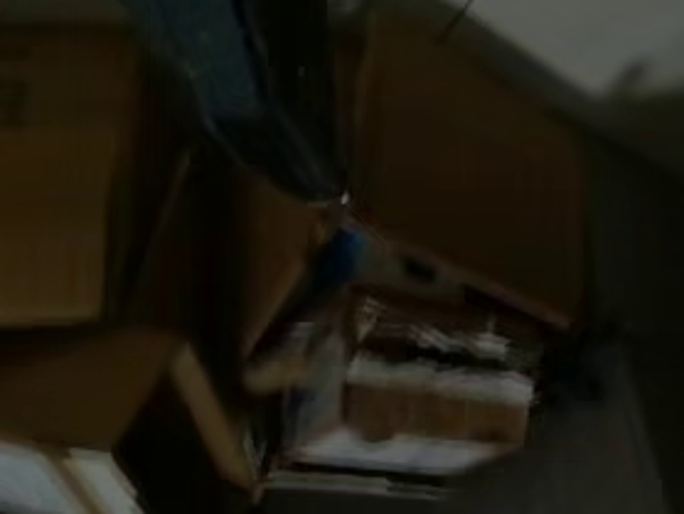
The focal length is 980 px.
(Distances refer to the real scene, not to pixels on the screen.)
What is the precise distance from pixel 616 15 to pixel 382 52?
0.878ft

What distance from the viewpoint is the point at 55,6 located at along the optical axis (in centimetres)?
97.0

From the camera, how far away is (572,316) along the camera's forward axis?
0.86 meters

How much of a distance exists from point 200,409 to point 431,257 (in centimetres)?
22.8

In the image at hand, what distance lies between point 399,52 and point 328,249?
0.21 metres

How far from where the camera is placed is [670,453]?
2.621ft

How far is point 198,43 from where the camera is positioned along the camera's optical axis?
0.266ft

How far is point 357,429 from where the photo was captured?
31.72 inches

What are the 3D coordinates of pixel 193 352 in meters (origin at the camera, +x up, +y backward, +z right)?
(-0.075, -0.778, -0.112)

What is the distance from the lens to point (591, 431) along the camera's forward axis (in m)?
0.85

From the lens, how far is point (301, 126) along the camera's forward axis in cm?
9.4

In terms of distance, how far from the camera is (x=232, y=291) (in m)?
0.91

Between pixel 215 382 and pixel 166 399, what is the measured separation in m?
0.05

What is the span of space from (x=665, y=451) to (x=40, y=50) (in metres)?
0.66

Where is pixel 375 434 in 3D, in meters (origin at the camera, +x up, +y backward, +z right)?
(-0.147, -0.809, 0.028)

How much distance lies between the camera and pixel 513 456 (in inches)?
36.32

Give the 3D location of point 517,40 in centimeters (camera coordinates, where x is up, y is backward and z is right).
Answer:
(22.5, -100.7, 18.3)
